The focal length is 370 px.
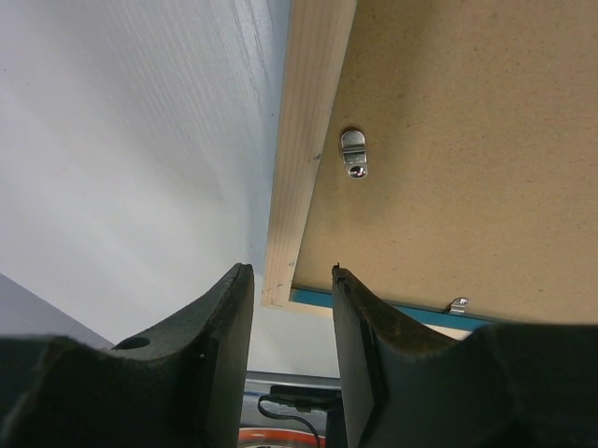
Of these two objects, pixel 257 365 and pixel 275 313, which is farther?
pixel 257 365

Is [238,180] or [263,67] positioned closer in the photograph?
[263,67]

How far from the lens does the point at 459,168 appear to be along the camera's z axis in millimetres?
127

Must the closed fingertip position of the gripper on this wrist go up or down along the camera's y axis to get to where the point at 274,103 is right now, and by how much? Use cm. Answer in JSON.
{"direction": "up", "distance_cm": 6.0}

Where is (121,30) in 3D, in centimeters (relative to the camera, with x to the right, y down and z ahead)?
(-5.4, -6.0, 11.1)

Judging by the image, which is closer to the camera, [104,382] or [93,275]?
[104,382]

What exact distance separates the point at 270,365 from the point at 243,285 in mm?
286

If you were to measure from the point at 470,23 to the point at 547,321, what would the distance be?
18.8 cm

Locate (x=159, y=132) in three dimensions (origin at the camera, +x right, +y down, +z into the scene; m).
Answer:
(-0.055, -0.037, 0.142)

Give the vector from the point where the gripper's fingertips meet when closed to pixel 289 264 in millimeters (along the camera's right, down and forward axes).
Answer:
(-2, 0, 27)

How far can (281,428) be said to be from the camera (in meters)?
0.46

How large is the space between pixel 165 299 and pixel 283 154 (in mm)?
196

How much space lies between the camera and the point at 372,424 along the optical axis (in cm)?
7.4

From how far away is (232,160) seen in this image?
150 mm

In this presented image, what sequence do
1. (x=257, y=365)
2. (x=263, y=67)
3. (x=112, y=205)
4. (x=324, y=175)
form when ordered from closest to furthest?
(x=263, y=67), (x=324, y=175), (x=112, y=205), (x=257, y=365)

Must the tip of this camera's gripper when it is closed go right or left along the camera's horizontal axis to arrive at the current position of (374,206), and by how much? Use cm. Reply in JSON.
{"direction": "right", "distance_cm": 3.3}

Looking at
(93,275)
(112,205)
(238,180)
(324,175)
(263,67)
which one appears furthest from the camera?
(93,275)

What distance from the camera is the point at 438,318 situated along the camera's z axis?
21.2 centimetres

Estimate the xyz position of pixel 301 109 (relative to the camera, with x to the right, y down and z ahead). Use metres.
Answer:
(0.000, -0.034, 0.107)

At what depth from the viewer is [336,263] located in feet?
0.61

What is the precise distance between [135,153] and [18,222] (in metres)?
0.12

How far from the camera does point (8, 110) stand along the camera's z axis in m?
0.14

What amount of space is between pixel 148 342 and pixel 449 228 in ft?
0.41

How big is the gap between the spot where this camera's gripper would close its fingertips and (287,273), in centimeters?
3.4

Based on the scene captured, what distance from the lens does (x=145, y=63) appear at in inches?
4.68

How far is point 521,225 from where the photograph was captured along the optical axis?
0.15m
